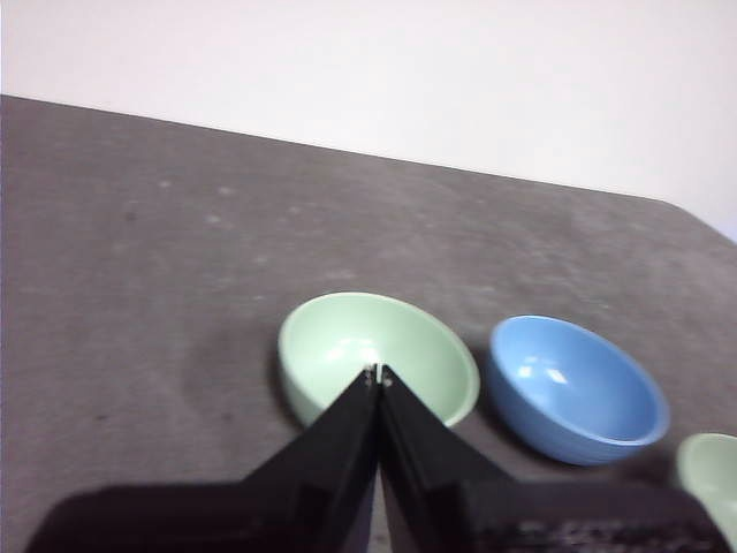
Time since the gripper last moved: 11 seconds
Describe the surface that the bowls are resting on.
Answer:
A dark, speckled grey-brown surface
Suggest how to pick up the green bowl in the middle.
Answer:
Grip it gently by the rim
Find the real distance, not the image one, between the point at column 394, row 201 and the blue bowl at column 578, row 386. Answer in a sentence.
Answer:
A straight line from the point at column 394, row 201 to the blue bowl at column 578, row 386 would be 37.3 centimetres long.
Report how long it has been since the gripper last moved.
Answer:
11 seconds
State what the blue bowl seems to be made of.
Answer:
It looks like smooth, shiny plastic or glazed ceramic.
